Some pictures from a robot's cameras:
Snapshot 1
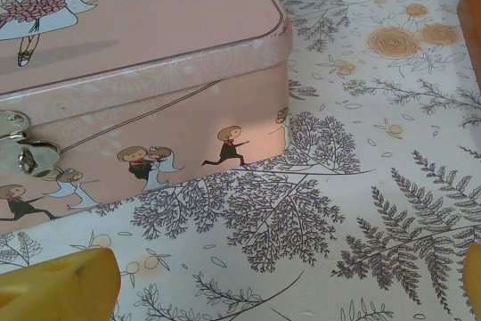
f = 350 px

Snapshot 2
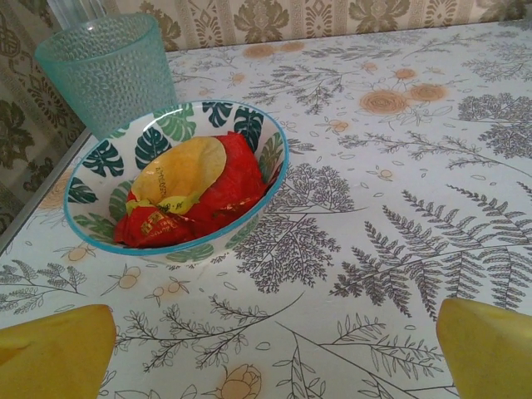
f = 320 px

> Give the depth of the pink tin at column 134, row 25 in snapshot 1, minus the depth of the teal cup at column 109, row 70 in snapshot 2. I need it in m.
-0.039 m
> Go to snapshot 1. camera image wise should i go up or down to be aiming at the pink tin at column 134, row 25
up
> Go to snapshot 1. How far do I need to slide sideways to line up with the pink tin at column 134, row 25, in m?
left: 0.068 m
